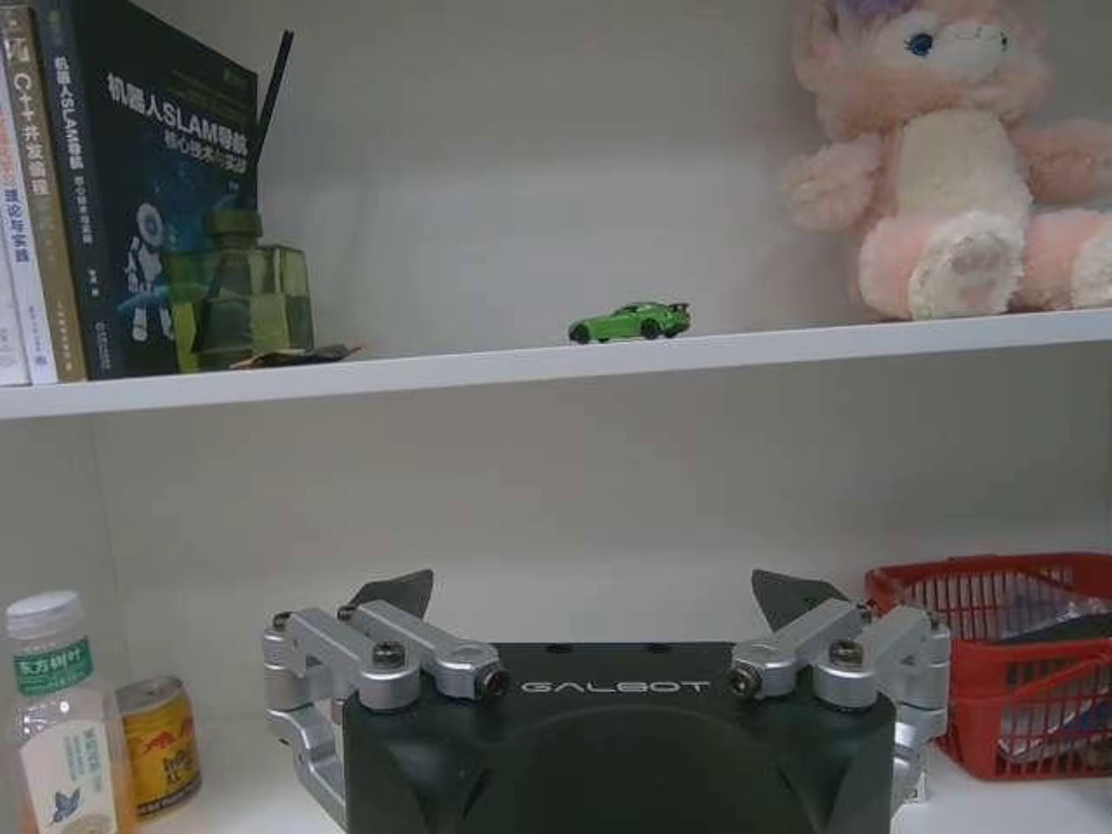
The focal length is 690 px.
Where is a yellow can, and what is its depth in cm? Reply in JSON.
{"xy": [157, 708], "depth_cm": 52.9}
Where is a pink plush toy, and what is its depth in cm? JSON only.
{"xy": [935, 174], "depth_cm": 48.2}
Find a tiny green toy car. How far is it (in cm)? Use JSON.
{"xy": [647, 320], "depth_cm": 43.7}
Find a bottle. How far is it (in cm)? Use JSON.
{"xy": [240, 308], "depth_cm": 50.7}
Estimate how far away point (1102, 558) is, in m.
0.629
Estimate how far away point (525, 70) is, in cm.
60.3
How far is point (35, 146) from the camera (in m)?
0.434
